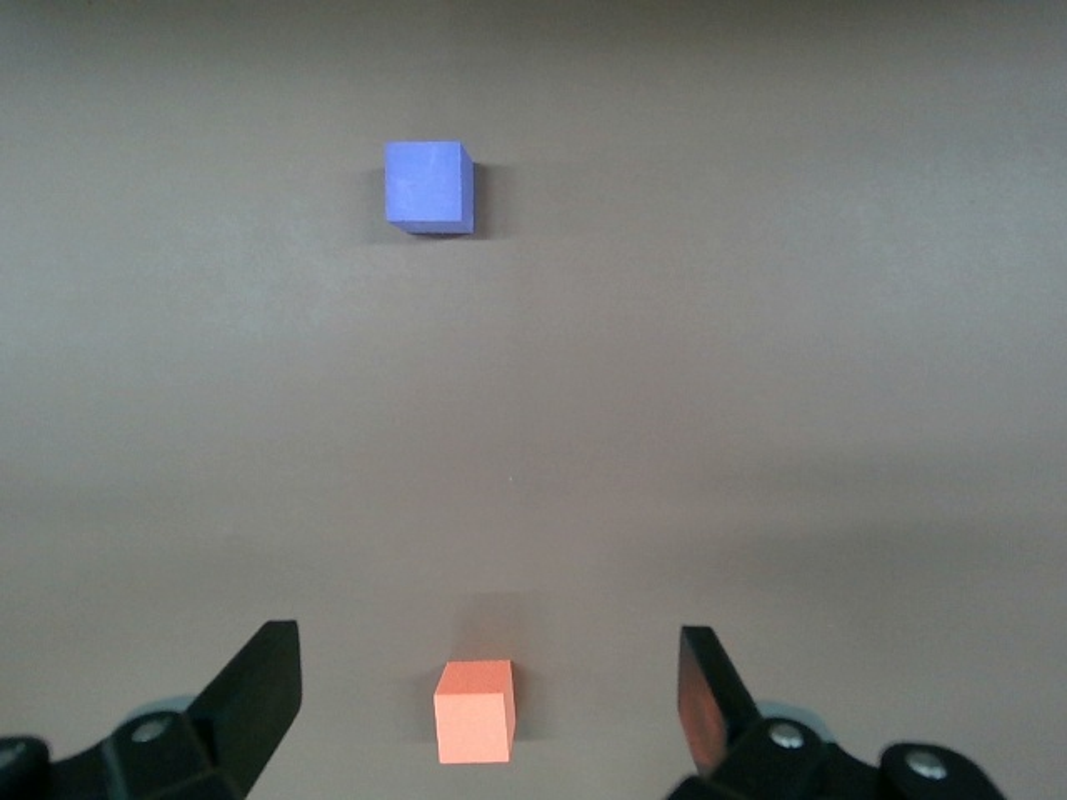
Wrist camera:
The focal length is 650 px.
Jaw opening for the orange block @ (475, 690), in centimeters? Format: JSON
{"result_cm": 6.8}
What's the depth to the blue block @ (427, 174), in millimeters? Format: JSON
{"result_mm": 499}
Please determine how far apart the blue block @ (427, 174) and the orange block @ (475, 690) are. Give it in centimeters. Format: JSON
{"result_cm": 43.2}
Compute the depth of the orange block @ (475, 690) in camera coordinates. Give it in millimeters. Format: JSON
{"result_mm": 557}
